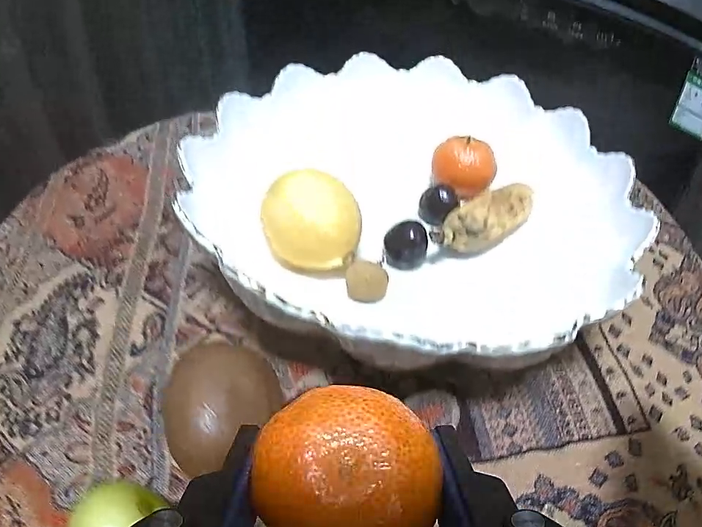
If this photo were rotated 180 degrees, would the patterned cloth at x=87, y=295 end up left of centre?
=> no
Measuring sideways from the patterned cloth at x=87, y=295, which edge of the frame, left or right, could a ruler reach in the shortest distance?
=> left
